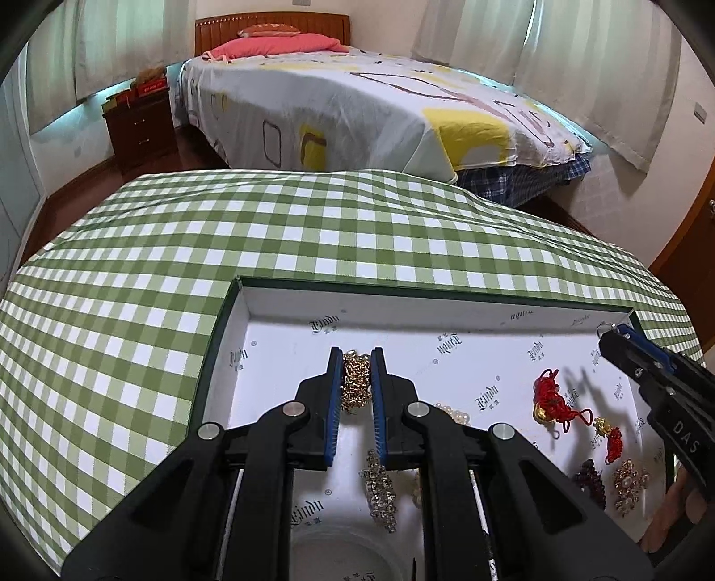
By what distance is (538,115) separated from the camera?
2.646 ft

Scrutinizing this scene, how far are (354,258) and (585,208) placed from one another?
5.383ft

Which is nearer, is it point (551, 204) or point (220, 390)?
point (220, 390)

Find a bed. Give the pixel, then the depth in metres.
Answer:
(358,103), 0.329 metres

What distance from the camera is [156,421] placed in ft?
0.357

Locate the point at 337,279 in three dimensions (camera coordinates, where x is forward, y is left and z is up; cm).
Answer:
(18.8, 1.4, 0.7)

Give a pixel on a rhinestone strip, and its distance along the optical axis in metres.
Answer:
[380, 492], 0.100 metres

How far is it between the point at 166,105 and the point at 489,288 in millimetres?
1919

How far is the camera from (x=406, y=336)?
160 mm

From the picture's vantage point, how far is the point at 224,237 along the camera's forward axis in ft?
0.640

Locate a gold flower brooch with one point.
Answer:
(630, 483)

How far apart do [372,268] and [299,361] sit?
0.284 ft

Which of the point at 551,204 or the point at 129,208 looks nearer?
the point at 129,208

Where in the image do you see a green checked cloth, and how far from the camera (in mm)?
[179,233], 193 mm

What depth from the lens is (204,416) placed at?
9.5cm

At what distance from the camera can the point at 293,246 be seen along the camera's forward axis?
0.654 ft

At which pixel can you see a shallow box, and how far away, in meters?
[402,304], 0.148 meters

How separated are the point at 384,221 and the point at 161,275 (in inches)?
7.26

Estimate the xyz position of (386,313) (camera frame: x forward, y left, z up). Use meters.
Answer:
(0.153, -0.017, -0.014)

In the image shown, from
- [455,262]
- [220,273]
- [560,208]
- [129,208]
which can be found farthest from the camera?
[560,208]

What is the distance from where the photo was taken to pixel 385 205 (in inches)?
9.56

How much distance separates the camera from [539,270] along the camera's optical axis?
0.206 meters
